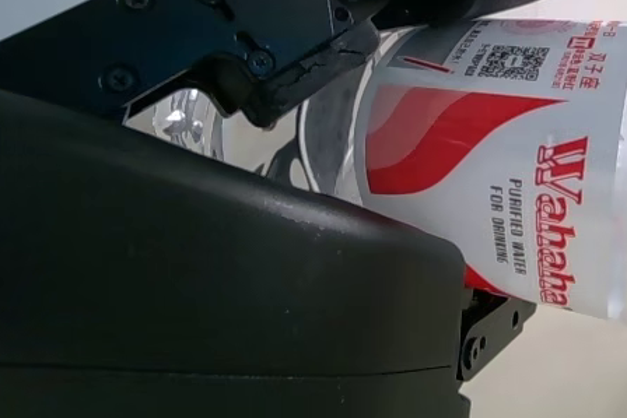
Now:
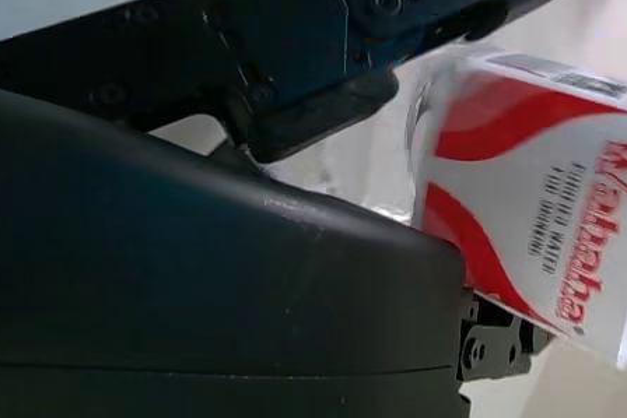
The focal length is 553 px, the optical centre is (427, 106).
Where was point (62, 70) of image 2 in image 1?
on the gripper
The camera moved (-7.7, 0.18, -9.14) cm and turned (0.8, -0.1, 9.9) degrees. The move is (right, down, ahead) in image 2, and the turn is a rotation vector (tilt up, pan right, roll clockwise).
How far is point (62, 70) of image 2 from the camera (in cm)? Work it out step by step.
Match in image 1: it moves with the camera, so can't triangulate
Estimated depth ≈ 6.7 cm
